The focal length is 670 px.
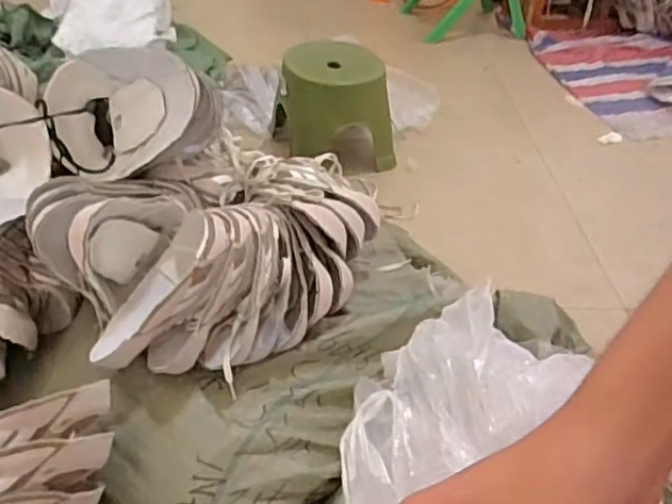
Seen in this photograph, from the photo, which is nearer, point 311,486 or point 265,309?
point 311,486

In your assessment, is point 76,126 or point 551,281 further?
point 551,281

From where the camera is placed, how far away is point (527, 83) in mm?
2079

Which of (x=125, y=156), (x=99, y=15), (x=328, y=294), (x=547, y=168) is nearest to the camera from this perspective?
(x=328, y=294)

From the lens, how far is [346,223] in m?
0.910

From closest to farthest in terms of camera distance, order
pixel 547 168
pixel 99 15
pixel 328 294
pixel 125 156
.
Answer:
pixel 328 294 → pixel 125 156 → pixel 547 168 → pixel 99 15

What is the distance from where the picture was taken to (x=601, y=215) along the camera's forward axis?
4.684ft

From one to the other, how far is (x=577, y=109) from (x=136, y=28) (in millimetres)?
1269

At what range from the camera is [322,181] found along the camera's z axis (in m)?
0.996

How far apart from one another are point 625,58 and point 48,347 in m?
2.222

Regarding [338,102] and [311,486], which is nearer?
[311,486]

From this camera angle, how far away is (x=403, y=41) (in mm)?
2452

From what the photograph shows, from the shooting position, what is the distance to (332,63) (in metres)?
1.560

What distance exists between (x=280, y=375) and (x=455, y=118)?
1.220 metres

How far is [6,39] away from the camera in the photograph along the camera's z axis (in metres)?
1.730

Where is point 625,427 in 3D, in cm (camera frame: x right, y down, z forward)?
(10.6, 6.4, 24.6)

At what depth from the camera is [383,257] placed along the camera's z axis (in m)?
1.058

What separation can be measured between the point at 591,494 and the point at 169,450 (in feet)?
1.968

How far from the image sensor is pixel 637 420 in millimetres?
246

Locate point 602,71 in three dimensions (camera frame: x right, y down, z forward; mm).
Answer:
(874, -591, 2202)

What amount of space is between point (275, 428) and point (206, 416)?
0.269ft

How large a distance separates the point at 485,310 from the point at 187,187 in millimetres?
480

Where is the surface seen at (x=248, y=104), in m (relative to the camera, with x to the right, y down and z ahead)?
(-0.233, -0.392, 1.780)
